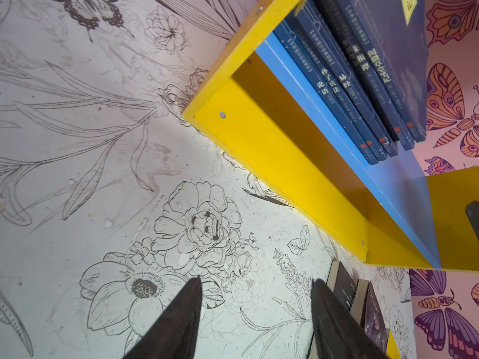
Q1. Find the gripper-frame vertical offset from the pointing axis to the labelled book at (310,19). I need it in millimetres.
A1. up by 118 mm

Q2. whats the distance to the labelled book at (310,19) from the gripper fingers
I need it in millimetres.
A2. 175 mm

